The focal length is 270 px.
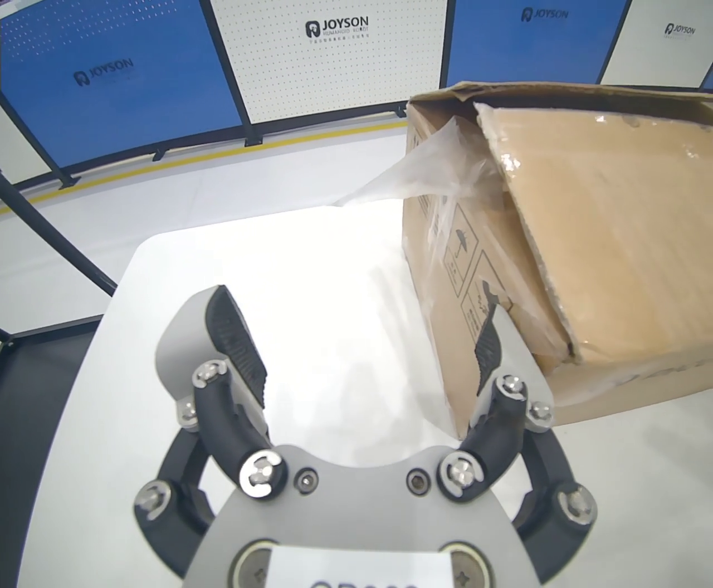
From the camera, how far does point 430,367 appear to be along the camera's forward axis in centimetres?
24.7

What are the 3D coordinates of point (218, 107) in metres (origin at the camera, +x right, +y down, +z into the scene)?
(-1.029, -1.324, 1.811)

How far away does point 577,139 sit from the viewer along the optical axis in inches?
4.59

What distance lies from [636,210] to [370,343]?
213 millimetres

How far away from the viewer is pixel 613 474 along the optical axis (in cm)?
18.2

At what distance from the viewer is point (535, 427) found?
0.077m

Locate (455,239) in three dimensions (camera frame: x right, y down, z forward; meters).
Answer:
(0.056, -0.033, 0.162)

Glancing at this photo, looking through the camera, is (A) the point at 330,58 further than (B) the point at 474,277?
Yes

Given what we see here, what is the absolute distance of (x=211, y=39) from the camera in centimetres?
152.6

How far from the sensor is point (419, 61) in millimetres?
1845

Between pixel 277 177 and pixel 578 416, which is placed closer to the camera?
pixel 578 416

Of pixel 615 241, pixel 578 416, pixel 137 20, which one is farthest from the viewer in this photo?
pixel 137 20

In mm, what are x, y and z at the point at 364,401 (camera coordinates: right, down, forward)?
(1, 95, 233)

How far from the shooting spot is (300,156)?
1836 millimetres

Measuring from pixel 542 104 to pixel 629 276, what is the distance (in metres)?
0.125

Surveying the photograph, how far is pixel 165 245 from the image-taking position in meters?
0.386

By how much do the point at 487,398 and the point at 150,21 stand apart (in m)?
2.456

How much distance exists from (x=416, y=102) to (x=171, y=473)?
236 millimetres

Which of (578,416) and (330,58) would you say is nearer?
(578,416)

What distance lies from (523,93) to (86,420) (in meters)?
0.438

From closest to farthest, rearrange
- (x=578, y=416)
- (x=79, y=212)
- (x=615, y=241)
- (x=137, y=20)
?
(x=615, y=241), (x=578, y=416), (x=137, y=20), (x=79, y=212)

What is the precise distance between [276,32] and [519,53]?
179.7 cm

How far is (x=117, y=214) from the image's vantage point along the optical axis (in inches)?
61.56
